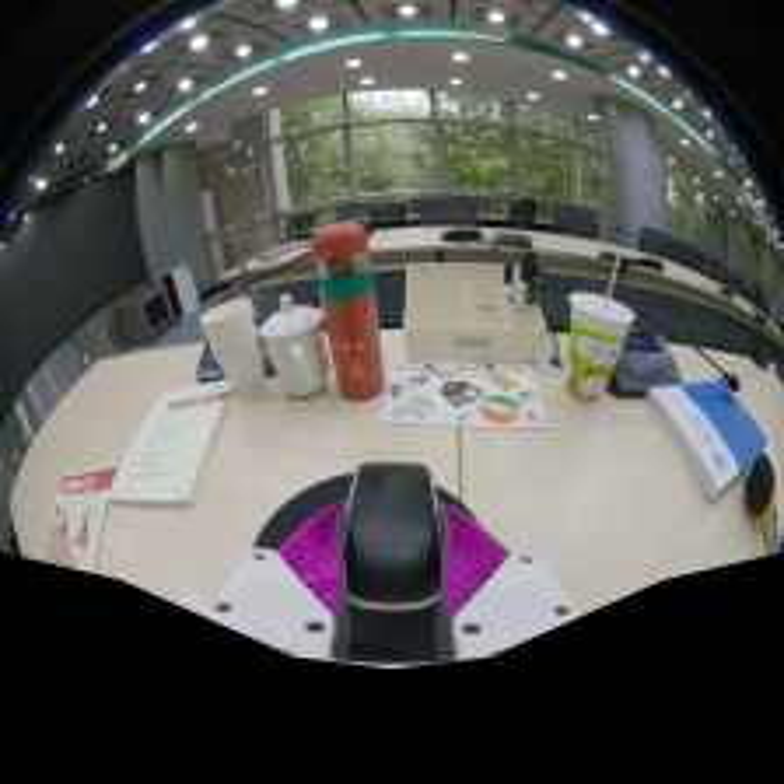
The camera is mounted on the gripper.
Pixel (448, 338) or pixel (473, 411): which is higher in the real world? Pixel (448, 338)
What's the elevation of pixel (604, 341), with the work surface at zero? 0.10 m
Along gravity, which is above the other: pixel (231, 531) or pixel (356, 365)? Pixel (356, 365)
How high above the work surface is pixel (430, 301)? 0.08 m
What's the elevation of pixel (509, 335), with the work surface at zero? 0.05 m
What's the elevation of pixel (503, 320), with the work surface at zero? 0.06 m
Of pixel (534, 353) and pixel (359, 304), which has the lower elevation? Pixel (534, 353)
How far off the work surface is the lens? 0.25 m
